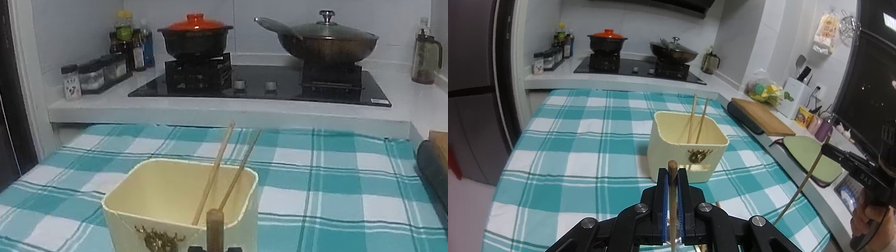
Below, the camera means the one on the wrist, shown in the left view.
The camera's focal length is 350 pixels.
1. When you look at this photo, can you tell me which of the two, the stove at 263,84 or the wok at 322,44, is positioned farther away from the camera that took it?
Farther: the stove
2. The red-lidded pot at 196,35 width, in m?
0.207 m, roughly.
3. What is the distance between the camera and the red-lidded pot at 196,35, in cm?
About 102.2 cm from the camera.
